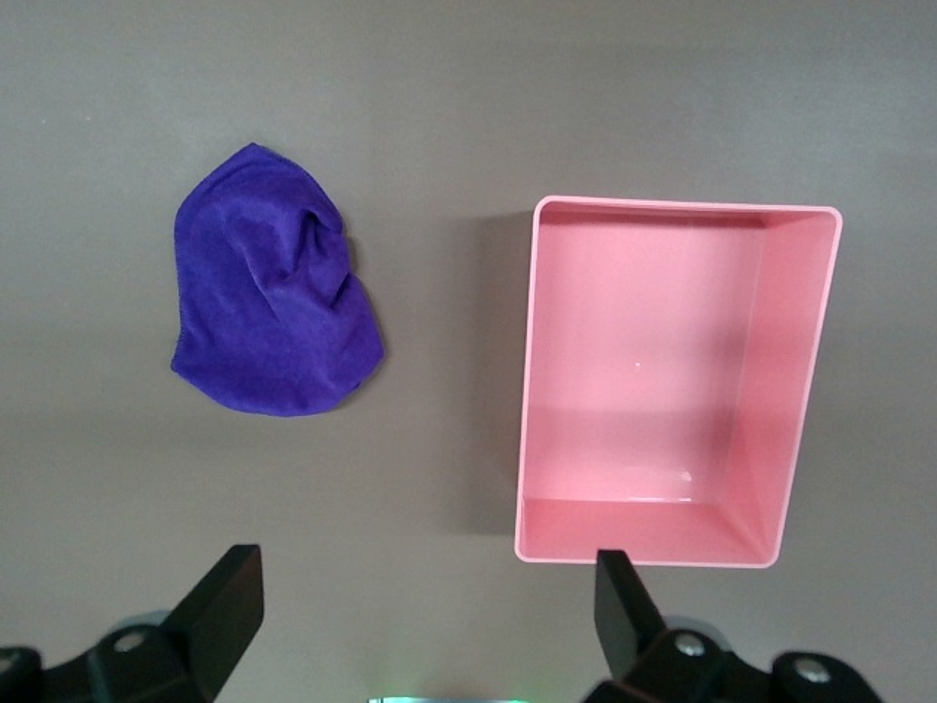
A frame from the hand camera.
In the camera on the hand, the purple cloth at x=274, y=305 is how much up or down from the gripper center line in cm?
Up: 6.2 cm
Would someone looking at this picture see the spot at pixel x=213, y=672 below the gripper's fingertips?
Yes
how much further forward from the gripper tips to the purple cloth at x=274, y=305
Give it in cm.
Around 38.3 cm
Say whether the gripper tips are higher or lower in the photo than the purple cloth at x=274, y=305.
Lower
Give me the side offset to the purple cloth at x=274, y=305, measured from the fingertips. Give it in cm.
Left: 17.3 cm
